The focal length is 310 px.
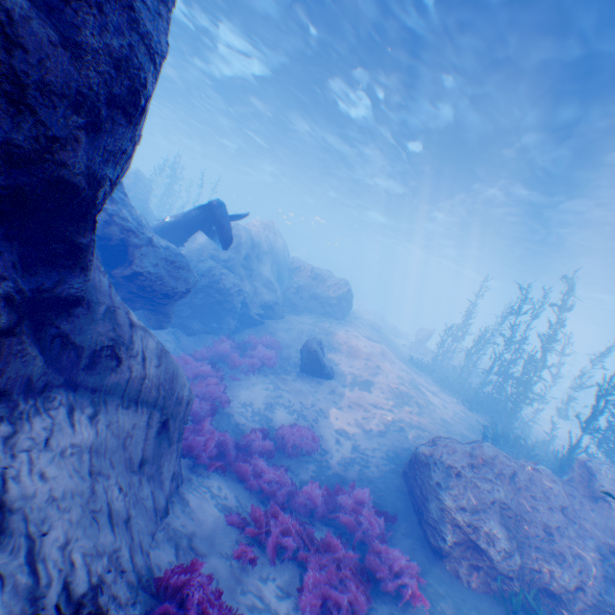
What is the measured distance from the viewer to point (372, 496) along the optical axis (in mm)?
8711

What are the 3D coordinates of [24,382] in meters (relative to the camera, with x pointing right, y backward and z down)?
(-3.12, -3.39, 0.83)

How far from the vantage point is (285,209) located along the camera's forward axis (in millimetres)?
67375

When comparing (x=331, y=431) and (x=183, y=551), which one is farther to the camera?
(x=331, y=431)

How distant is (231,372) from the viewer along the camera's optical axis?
13031 mm

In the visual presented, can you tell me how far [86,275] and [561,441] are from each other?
24.4 metres

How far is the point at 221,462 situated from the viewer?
284 inches

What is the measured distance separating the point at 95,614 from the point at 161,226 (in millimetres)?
13689

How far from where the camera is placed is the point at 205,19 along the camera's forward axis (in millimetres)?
15828

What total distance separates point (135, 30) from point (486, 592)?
10.9m

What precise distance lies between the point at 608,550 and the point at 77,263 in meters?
12.1

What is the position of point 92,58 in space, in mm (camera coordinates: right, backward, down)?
(-1765, -2527, -2050)

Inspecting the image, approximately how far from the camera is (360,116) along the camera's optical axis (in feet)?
60.0

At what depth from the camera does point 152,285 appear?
9.43 metres

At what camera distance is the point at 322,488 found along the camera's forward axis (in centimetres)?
827

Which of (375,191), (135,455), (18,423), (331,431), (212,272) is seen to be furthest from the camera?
(375,191)

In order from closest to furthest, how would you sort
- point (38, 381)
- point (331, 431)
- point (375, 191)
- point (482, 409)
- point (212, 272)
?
point (38, 381) → point (331, 431) → point (212, 272) → point (482, 409) → point (375, 191)

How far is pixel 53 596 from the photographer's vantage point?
2572mm

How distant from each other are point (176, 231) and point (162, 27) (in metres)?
11.3

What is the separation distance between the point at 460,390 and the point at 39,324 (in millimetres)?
19832

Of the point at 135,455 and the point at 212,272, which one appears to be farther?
the point at 212,272

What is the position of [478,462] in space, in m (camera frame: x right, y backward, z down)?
(4.53, -8.17, 4.12)

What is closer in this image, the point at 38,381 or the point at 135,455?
the point at 38,381
